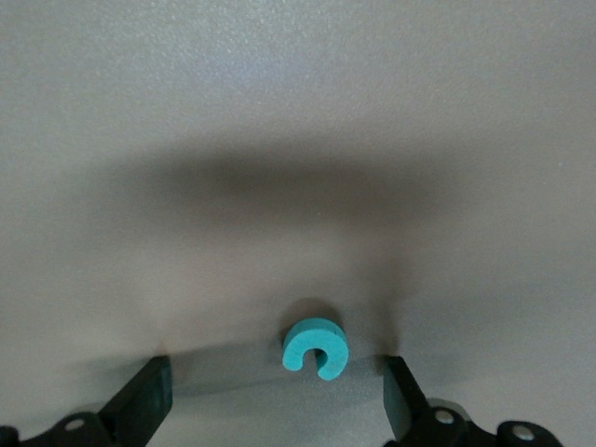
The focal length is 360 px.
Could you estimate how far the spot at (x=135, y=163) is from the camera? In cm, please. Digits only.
11.6

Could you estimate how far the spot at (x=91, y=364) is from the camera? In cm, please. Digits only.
13.9

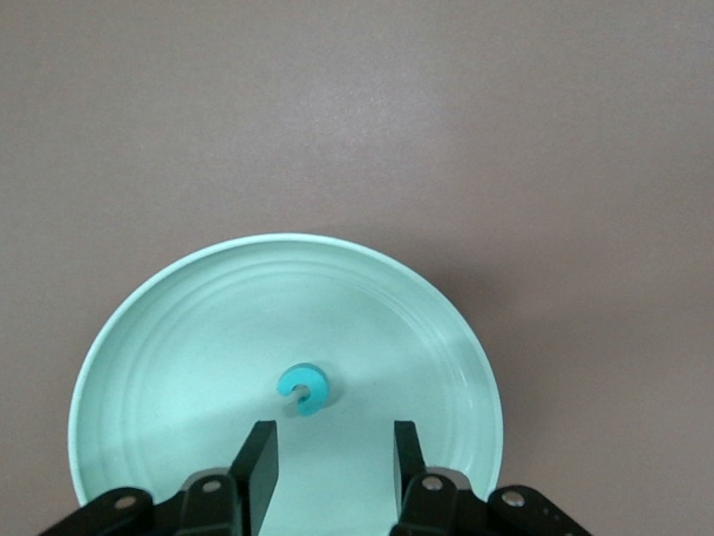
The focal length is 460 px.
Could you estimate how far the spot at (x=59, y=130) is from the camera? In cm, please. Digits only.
21.1

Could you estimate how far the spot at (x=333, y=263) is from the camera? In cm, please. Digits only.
21.0

